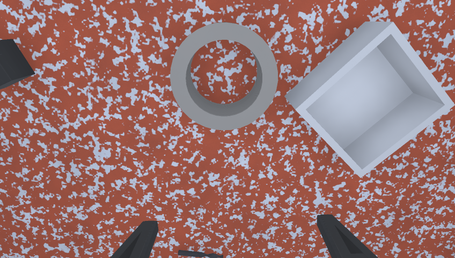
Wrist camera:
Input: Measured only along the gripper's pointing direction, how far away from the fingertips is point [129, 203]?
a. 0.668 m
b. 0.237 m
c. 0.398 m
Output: b
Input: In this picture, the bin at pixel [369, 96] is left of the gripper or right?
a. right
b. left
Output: a
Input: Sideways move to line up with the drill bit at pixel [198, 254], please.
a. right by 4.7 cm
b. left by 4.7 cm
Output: b
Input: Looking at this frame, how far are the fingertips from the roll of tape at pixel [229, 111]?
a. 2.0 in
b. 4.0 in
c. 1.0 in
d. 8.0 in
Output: d
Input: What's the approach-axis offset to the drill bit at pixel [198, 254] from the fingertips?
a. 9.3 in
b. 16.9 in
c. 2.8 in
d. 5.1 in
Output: a
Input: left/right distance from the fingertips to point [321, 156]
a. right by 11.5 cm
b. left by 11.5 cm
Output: a
